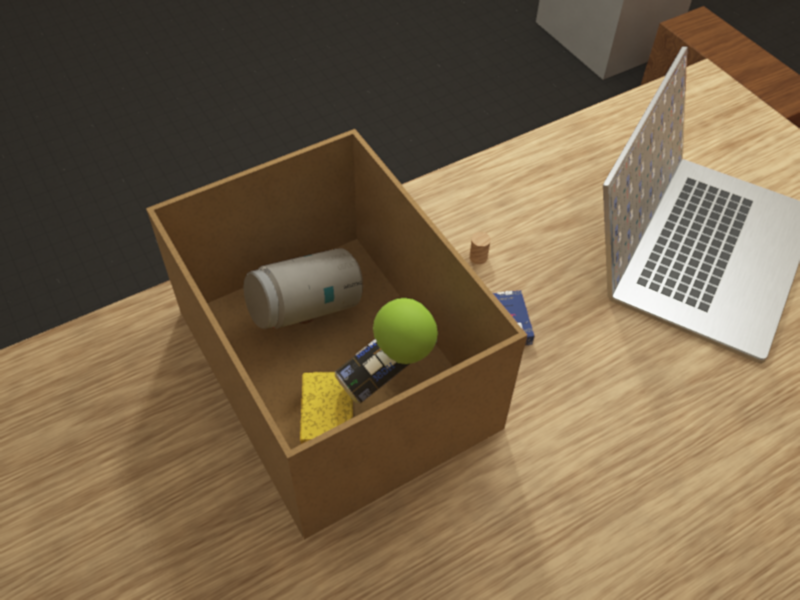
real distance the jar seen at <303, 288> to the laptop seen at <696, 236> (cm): 64
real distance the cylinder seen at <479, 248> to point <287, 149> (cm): 161
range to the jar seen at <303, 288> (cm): 110
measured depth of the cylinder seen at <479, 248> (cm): 125
